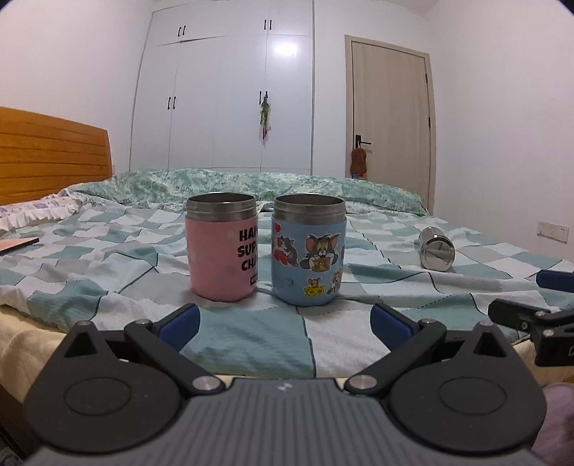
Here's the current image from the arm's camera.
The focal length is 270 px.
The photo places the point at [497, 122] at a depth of 135.9 centimetres.
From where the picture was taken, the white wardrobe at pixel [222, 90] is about 209.5 centimetres away.
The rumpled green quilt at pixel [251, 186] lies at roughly 115.9 centimetres from the camera.
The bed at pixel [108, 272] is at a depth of 29.4 centimetres.
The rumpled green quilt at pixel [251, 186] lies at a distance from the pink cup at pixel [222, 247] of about 93.1 centimetres.
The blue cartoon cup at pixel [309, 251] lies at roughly 26.1 centimetres from the camera.
